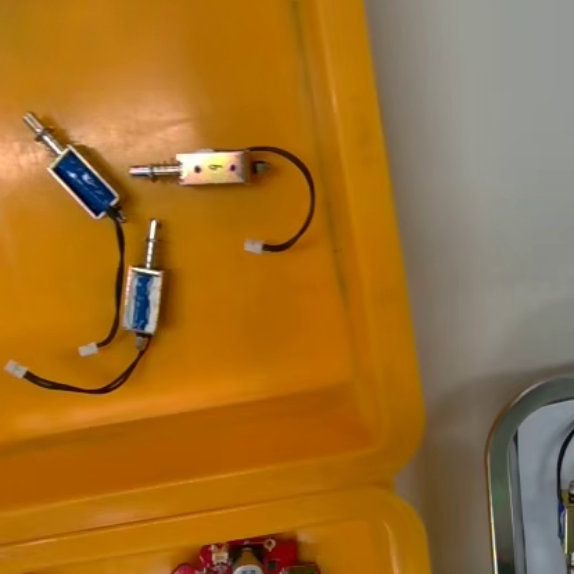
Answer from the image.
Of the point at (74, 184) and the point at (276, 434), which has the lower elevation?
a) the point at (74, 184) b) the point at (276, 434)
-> a
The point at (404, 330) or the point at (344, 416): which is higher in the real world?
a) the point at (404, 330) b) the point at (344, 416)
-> a
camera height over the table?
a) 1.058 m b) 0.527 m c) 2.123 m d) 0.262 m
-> d
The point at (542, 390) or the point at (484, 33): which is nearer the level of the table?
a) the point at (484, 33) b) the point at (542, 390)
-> a
